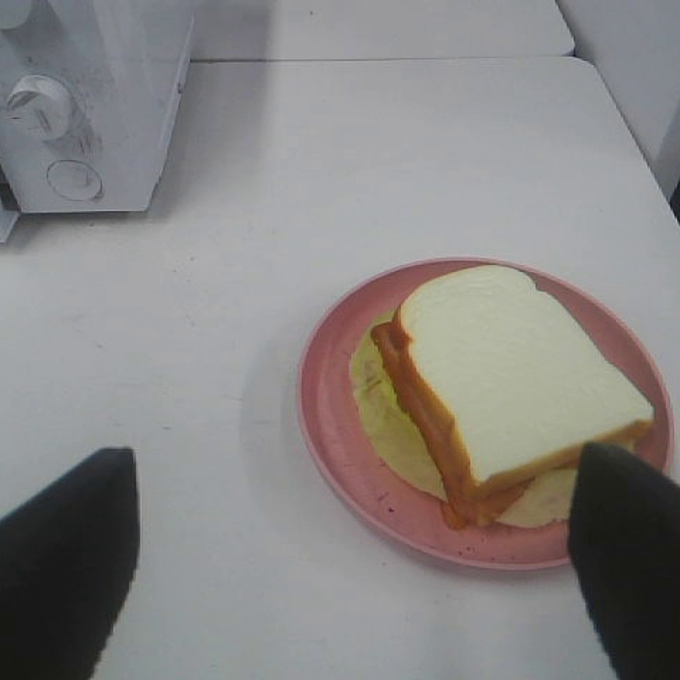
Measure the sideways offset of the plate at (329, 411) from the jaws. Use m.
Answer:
left 0.010 meters
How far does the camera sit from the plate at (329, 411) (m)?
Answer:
0.414 meters
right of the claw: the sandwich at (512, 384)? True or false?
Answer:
true
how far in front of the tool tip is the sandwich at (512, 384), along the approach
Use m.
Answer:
0.234 meters
